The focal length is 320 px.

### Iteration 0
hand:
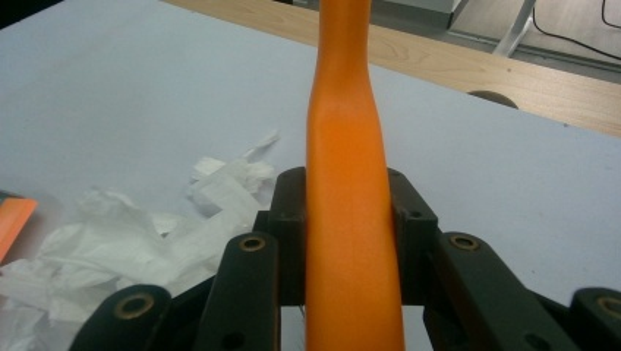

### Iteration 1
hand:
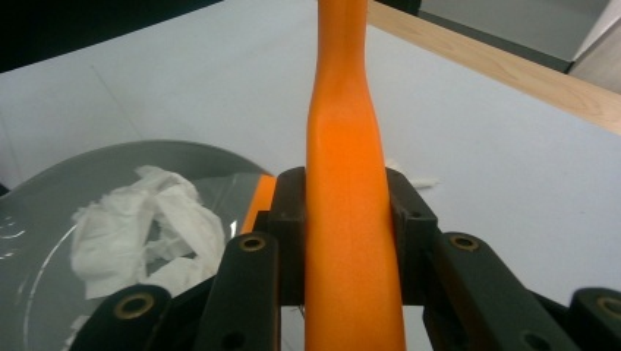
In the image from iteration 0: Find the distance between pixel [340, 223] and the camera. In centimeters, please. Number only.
8.1
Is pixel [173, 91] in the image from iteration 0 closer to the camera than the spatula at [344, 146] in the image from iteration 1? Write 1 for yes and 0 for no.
0
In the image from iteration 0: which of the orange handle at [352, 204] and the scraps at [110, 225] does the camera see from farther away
scraps
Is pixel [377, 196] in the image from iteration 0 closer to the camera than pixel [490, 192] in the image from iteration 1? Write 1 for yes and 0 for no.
1
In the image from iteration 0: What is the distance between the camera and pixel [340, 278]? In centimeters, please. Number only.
7.3
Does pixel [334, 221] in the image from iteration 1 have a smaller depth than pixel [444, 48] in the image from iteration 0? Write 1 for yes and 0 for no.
1
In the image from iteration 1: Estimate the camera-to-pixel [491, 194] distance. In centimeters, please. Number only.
22.7
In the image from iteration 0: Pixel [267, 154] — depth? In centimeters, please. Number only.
23.8
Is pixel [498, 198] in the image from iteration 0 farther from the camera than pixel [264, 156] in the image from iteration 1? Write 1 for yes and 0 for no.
0
